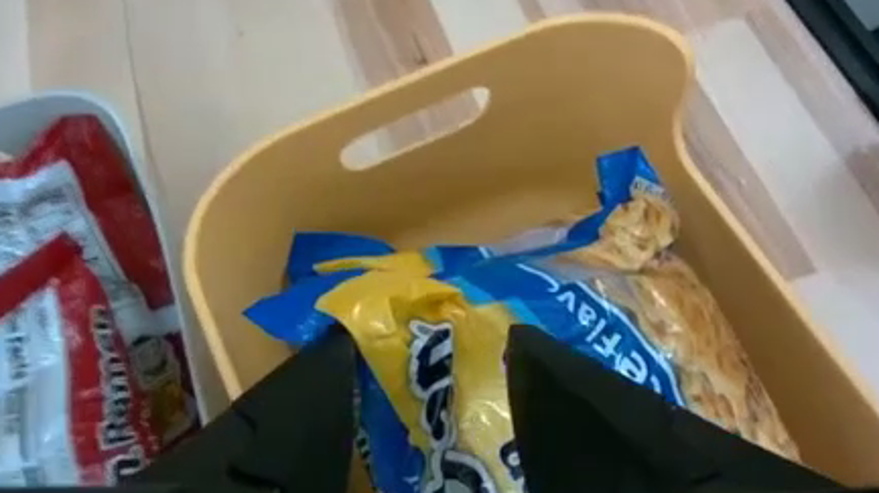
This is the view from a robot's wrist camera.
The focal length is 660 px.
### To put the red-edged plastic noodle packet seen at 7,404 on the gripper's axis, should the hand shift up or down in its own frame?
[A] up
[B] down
B

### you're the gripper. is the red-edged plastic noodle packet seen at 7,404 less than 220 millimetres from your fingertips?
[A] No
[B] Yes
B

